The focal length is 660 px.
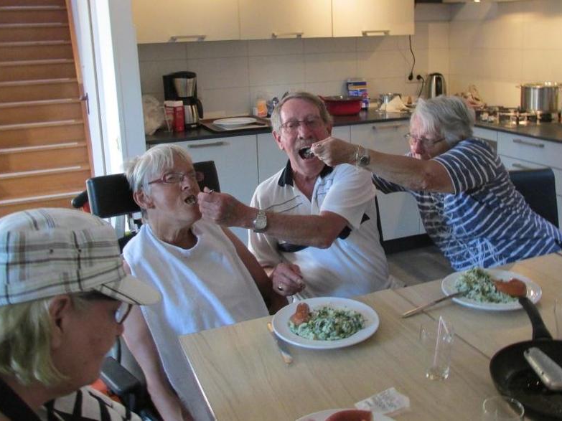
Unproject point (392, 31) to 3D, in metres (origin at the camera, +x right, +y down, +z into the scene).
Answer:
(0.77, -1.24, 4.53)

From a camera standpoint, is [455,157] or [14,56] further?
[14,56]

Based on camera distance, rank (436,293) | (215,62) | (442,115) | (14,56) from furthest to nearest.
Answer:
(14,56) > (215,62) > (442,115) > (436,293)

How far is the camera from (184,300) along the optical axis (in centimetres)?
193

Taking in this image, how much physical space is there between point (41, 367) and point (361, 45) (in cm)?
420

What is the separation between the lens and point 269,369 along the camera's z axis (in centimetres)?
149

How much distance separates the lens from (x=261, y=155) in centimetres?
402

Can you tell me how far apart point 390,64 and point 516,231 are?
2.89m

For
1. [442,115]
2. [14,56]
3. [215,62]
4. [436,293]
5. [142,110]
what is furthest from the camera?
[14,56]

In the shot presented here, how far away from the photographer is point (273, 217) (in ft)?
6.81

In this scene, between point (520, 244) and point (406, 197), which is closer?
point (520, 244)

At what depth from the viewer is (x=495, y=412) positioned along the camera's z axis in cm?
119

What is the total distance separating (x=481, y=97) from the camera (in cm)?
482

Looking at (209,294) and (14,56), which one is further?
(14,56)

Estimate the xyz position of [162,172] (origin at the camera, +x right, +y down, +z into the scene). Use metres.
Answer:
(-0.35, -0.11, 1.99)

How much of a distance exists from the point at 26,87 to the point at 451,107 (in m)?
5.27

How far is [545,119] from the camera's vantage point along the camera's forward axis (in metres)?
4.18

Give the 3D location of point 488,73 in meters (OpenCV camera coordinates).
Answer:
(1.50, -0.99, 4.73)

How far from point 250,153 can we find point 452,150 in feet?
6.30

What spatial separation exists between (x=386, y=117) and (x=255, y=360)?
306 centimetres

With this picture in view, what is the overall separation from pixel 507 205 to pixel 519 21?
2579 millimetres

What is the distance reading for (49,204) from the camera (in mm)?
5734

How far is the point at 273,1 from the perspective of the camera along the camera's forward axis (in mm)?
4132
